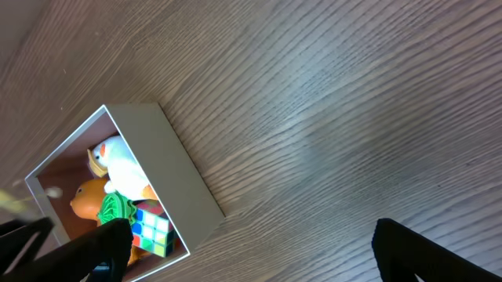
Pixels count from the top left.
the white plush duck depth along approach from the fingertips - 20.2 cm
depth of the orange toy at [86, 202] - 35.3 cm
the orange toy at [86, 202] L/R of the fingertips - Left
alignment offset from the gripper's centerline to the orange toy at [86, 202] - 22.8 cm left / 15.5 cm down
